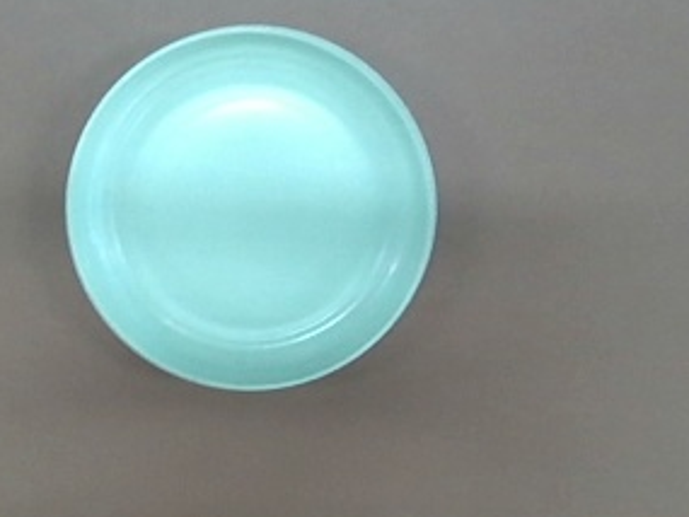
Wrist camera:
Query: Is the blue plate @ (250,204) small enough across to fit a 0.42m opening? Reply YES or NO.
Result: YES.
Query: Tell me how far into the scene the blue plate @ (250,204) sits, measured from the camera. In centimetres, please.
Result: 52.4
